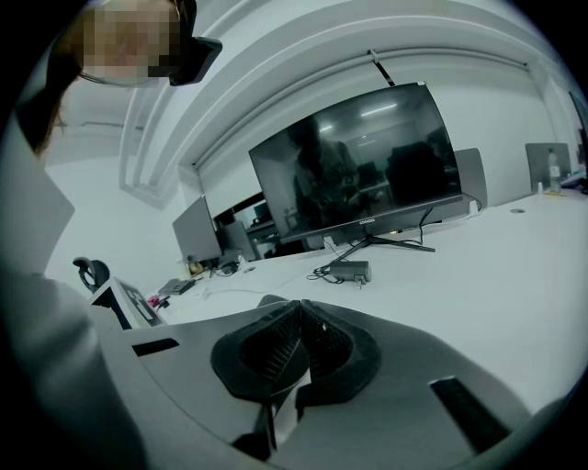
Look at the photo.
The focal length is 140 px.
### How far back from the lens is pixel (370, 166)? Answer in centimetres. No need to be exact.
approx. 32 cm

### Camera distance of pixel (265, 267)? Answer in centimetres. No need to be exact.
approx. 62 cm

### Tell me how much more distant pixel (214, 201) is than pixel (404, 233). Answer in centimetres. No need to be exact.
approx. 71 cm

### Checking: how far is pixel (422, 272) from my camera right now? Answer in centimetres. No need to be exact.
approx. 23 cm

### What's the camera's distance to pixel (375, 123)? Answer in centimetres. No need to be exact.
approx. 28 cm

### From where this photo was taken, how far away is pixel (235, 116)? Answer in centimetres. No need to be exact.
approx. 75 cm

